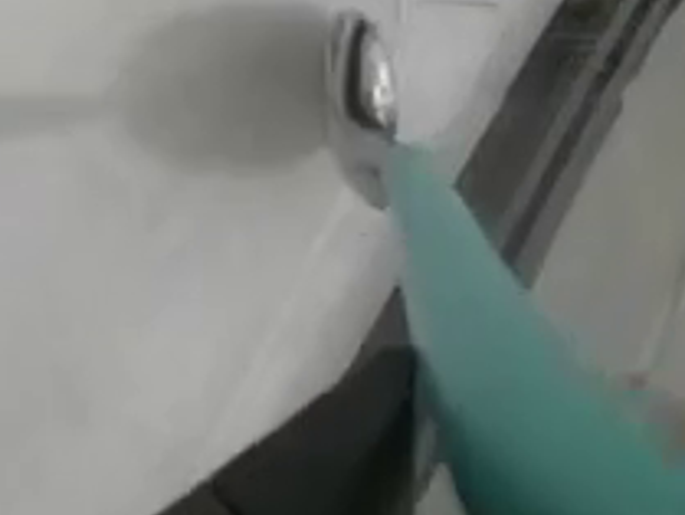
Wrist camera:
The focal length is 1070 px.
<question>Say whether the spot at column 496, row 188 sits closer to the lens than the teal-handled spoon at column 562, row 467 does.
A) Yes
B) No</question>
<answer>B) No</answer>
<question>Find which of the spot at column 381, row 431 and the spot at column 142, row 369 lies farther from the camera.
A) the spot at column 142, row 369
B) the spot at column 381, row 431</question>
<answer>A) the spot at column 142, row 369</answer>
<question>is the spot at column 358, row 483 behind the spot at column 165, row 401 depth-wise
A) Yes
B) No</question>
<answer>B) No</answer>
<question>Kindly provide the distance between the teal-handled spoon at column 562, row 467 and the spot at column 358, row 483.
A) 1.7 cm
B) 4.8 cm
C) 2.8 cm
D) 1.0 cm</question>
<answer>C) 2.8 cm</answer>
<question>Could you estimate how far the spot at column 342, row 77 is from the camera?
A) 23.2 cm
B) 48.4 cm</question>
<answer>A) 23.2 cm</answer>
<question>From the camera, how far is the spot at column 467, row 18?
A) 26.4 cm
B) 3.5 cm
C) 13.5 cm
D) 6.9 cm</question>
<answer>A) 26.4 cm</answer>
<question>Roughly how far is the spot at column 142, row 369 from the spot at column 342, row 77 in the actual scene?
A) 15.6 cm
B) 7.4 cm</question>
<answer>B) 7.4 cm</answer>
